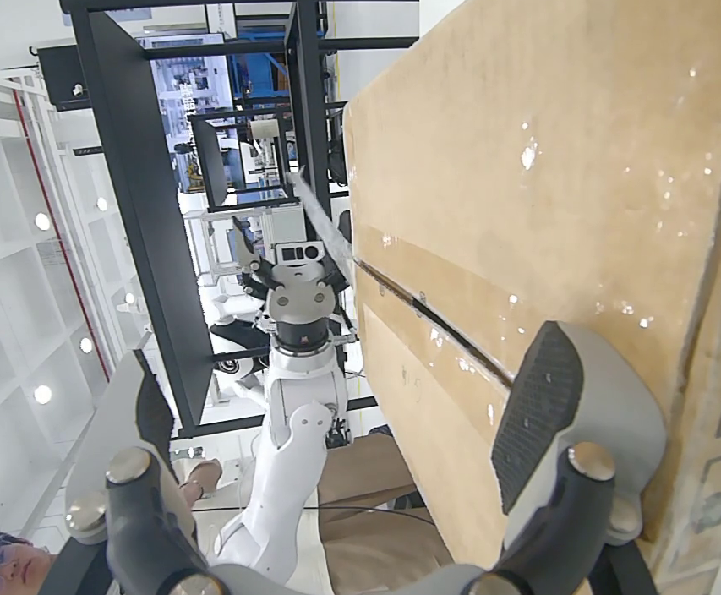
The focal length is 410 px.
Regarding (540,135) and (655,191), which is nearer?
(655,191)

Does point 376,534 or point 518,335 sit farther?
point 376,534

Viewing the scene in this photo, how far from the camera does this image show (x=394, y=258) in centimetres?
24.3

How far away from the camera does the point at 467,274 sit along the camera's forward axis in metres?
0.151

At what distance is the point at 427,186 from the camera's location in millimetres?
175

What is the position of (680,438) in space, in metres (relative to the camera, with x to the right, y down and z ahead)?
(0.060, 0.027, 0.073)

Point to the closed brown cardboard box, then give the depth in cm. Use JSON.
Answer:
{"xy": [553, 161], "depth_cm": 9.4}

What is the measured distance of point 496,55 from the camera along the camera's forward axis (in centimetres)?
10.9

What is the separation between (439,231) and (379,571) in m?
0.910

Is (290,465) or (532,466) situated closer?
(532,466)

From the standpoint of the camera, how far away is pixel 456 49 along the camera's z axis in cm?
13.1

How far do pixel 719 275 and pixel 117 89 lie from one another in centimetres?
79.8

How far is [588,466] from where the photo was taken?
0.229 feet

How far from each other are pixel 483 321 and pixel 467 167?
5.4cm

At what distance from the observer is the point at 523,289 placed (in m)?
0.115

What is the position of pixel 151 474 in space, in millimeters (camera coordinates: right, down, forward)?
(-39, 33, 75)

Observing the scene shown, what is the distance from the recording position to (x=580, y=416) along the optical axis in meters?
0.076
